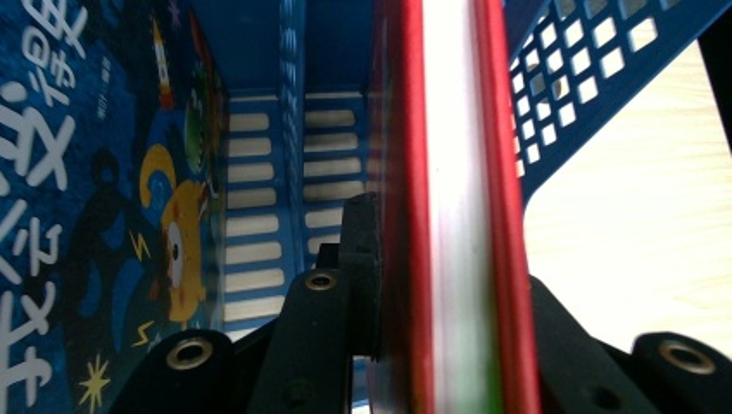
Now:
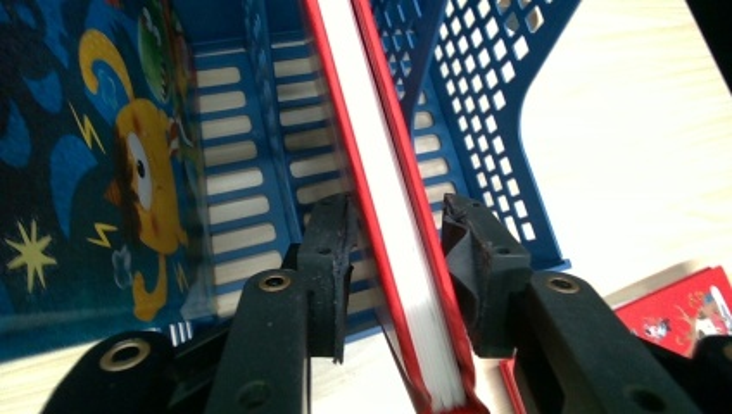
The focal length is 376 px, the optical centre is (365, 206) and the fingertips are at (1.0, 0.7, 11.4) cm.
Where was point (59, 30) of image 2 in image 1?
[128, 168]
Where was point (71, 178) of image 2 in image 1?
[125, 298]
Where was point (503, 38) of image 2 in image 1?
[533, 120]
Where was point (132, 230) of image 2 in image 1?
[164, 315]
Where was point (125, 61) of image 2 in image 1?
[172, 156]
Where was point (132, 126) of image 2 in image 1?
[172, 216]
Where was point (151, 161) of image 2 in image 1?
[183, 238]
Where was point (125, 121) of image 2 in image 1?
[167, 215]
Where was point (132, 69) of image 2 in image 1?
[177, 160]
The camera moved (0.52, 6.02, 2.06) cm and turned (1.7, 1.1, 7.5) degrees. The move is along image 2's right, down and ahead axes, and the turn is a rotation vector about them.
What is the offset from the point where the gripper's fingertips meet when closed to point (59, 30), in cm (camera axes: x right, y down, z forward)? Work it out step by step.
Same point in image 1: (128, 168)
Lens distortion: small
Without the rotation = (128, 168) rotated by (-1.7, -1.1, -7.5) degrees = (116, 211)
Shift in y = 211 - 30 = 181 px
Pixels from centre = 211 - 206 = 5 px
Depth = (focal length * move down - pixels from centre * move ahead) / shift = (376 * 6.02 - 5 * 2.06) / 181 = (2263.52 - 10.3) / 181 = 2253.22 / 181 = 12.4 cm
Right of the camera = (x - centre x) * depth / focal length = (59 - 365) * 12.4 / 376 = -10.1 cm
Down from the camera = (y - centre y) * depth / focal length = (30 - 206) * 12.4 / 376 = -5.8 cm
From the fingertips = (right, down, depth) - fingertips = (-10.1, -5.8, 12.4) - (1.0, 0.7, 11.4) = (-11.1, -6.5, 1.0) cm
Is that point where the fingertips would close? no
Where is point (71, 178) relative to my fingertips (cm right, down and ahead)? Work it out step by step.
Same point in image 1: (125, 298)
Lens distortion: small
Without the rotation = (125, 298) rotated by (-1.7, -1.1, -7.5) degrees = (128, 343)
Shift in y = 343 - 178 = 165 px
Pixels from centre = 343 - 206 = 137 px
Depth = (focal length * move down - pixels from centre * move ahead) / shift = (376 * 6.02 - 137 * 2.06) / 165 = (2263.52 - 282.22) / 165 = 1981.3 / 165 = 12.0 cm
Right of the camera = (x - centre x) * depth / focal length = (71 - 365) * 12.0 / 376 = -9.4 cm
Down from the camera = (y - centre y) * depth / focal length = (178 - 206) * 12.0 / 376 = -0.9 cm
From the fingertips = (right, down, depth) - fingertips = (-9.4, -0.9, 12.0) - (1.0, 0.7, 11.4) = (-10.4, -1.6, 0.6) cm
Is that point where the fingertips would close? no
